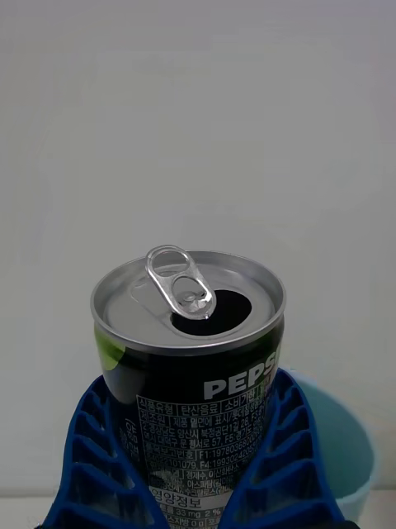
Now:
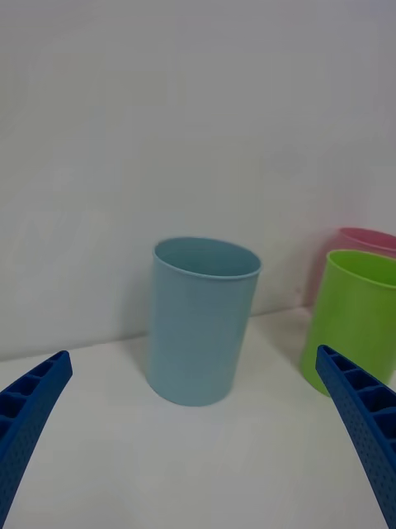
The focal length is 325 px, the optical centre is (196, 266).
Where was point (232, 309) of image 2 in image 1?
out of view
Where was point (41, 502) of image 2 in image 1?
out of view
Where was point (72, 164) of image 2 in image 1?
[101, 254]
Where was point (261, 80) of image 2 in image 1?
[383, 139]
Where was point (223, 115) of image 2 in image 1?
[319, 189]
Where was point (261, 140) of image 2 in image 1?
[381, 224]
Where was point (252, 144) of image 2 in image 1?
[367, 228]
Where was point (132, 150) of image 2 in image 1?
[181, 237]
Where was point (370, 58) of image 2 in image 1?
out of view
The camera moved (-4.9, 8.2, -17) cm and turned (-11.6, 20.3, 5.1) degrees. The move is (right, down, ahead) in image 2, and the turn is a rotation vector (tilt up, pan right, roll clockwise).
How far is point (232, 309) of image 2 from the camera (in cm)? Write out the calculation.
Match in image 1: out of view, so can't triangulate
Estimated depth ≈ 44.0 cm
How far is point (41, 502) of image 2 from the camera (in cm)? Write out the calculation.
Match in image 1: out of view, so can't triangulate
Estimated depth ≈ 34.8 cm
